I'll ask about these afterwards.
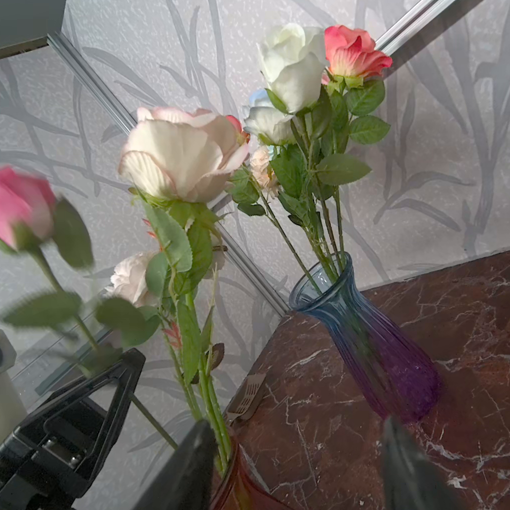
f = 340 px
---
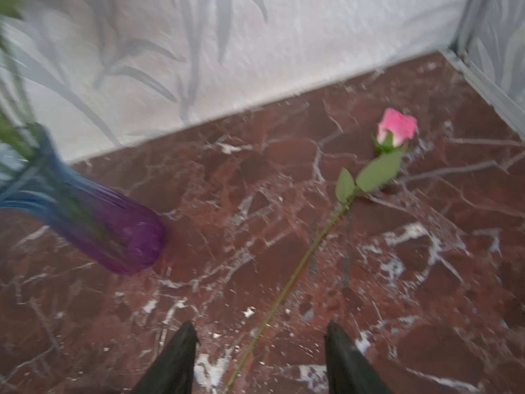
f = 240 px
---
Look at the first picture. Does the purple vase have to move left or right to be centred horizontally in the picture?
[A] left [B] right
[A] left
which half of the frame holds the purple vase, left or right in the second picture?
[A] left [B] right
[A] left
